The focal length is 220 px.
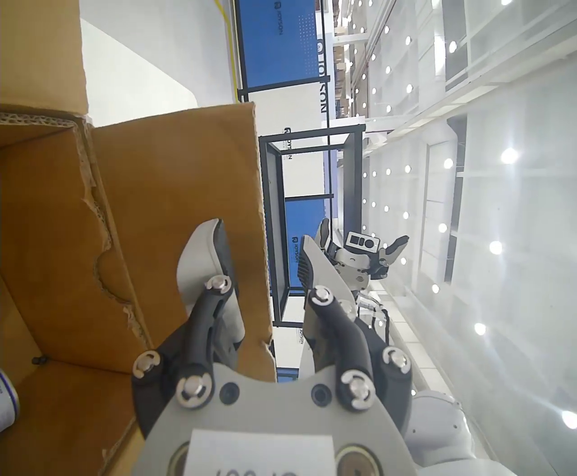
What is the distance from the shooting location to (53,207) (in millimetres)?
153

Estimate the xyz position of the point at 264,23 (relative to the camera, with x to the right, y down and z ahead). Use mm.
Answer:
(-122, -2394, 2227)

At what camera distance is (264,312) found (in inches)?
7.20

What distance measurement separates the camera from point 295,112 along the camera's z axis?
2.695 m

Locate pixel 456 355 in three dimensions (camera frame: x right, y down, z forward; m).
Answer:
(3.454, 2.177, 3.887)

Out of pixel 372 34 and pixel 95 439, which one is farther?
pixel 372 34

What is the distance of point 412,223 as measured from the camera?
5216 millimetres

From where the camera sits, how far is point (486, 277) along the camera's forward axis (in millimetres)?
3297

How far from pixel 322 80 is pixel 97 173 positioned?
2958 millimetres

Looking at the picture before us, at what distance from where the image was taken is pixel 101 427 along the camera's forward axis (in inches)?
6.47

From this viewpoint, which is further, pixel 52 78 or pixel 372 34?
pixel 372 34

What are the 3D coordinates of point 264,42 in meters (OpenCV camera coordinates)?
(-0.130, -2.235, 2.310)

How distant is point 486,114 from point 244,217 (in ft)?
16.582

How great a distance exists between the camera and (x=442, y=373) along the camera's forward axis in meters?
4.234

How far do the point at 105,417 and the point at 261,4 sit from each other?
11.023ft

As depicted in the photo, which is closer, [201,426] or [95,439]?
[201,426]

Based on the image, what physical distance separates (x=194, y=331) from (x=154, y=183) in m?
0.123

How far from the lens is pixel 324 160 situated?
279.4 centimetres

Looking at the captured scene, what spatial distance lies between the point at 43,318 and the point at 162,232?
17.0 cm

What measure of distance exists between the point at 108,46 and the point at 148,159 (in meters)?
0.313

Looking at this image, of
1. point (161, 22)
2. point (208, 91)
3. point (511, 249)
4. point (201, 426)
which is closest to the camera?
point (201, 426)

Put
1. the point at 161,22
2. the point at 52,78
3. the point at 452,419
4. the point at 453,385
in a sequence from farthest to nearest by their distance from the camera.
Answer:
the point at 453,385 > the point at 161,22 > the point at 452,419 > the point at 52,78

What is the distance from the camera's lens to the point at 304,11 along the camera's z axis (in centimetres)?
211.6
